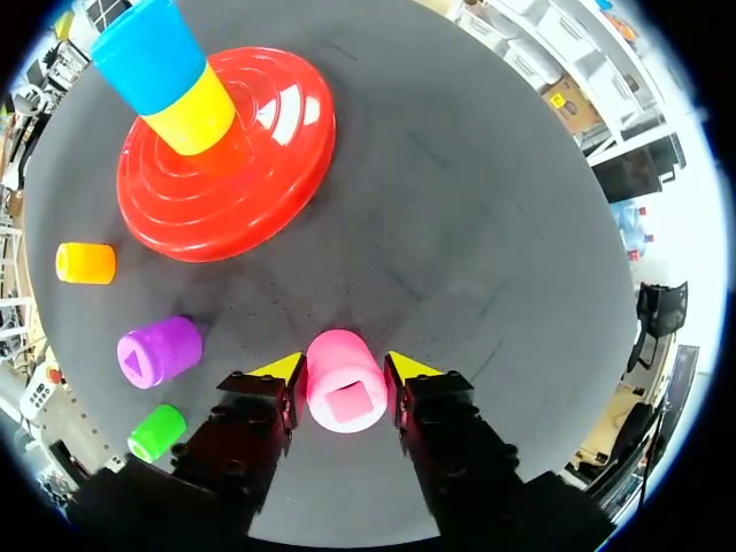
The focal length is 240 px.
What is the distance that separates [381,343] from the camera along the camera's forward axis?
0.140m

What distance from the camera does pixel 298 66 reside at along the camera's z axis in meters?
0.118

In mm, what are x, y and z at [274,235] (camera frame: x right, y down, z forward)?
(-47, -20, 137)

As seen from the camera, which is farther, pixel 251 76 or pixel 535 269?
pixel 535 269

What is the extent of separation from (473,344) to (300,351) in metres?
0.112

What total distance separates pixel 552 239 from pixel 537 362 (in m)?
0.104

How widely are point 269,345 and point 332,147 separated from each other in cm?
12.7

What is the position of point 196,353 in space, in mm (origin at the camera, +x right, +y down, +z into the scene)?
(-99, 53, 122)

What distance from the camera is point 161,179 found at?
10.9cm

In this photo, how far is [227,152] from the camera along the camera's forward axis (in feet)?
0.374

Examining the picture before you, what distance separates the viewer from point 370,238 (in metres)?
0.142

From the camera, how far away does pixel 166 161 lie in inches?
4.31

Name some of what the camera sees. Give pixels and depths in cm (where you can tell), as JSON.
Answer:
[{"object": "pink cylinder", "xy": [345, 401], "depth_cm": 8.2}, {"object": "orange cylinder", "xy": [86, 262]}]

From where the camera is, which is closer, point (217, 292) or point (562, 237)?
point (217, 292)

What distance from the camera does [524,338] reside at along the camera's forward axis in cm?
14.9

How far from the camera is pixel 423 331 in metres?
0.142

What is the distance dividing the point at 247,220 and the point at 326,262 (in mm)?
50

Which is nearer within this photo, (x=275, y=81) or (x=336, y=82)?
(x=275, y=81)
